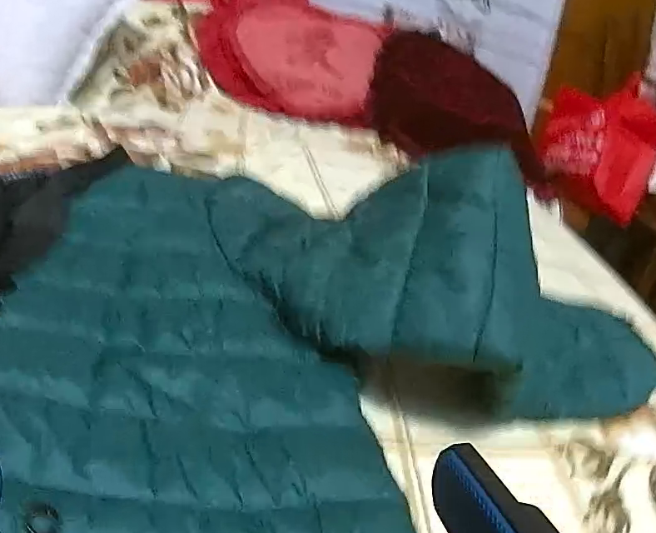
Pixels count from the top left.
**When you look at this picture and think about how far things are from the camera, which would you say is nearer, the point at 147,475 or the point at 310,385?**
The point at 147,475.

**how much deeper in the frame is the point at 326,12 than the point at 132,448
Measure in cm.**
86.6 centimetres.

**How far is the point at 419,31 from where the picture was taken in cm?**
112.8 centimetres.

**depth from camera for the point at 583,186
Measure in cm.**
108.8 centimetres.

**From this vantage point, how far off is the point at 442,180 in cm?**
31.0 centimetres.

